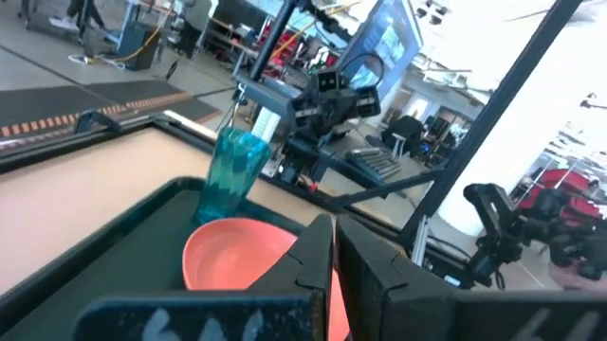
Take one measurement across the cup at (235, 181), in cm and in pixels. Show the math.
Physical span ≈ 7.5 cm
Edges: (208, 173), (251, 186)
Span in the image = √((251 - 208)² + (186 - 173)²) = 45 px
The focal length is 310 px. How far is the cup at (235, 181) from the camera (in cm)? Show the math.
Distance = focal length × physical span / span in the image = 310 × 7.5 / 45 = 51.7 cm
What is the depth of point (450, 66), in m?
4.80
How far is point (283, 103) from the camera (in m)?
1.46
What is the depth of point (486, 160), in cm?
414.0
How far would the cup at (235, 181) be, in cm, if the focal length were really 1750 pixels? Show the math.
Distance = focal length × physical span / span in the image = 1750 × 7.5 / 45 = 291.7 cm
